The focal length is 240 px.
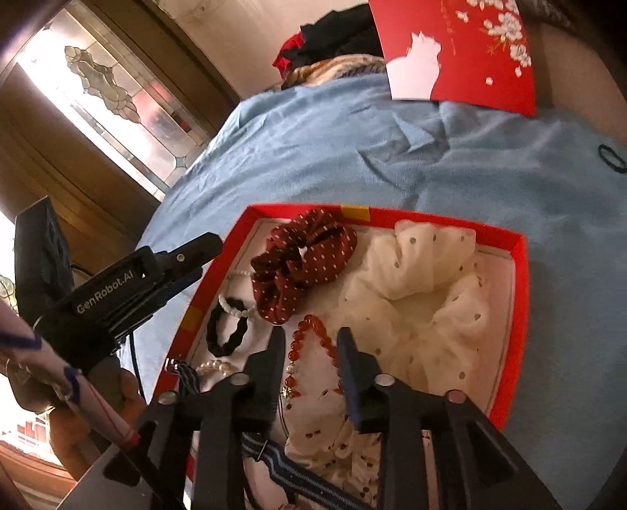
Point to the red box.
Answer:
[521, 314]

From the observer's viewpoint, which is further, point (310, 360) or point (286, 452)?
point (310, 360)

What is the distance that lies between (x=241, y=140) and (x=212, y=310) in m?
0.41

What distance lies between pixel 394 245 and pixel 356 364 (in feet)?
0.26

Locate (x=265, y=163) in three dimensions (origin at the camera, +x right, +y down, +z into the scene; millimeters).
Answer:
(-71, -172, 352)

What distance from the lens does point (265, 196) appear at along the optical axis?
296 mm

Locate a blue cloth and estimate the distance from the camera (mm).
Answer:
(431, 165), 203 mm

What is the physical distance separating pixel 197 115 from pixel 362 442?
43.98 inches

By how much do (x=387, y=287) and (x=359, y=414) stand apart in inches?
3.34

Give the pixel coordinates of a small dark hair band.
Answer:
(611, 153)

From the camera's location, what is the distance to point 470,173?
0.18 meters

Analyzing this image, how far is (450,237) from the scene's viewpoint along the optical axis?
0.13 meters

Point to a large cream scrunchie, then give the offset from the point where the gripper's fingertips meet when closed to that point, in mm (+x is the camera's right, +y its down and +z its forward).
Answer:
(423, 283), offset (66, -30, 0)

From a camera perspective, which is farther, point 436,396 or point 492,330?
point 492,330

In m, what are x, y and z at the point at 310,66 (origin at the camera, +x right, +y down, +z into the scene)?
(0.003, -0.504, 0.432)

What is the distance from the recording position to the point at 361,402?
7.0 cm

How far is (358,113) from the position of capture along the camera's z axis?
31.5 cm

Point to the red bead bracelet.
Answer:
(310, 334)

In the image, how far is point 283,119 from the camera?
0.42 m

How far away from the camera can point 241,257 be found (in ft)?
0.82

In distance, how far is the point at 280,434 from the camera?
0.14 metres

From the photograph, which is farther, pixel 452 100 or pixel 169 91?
pixel 169 91
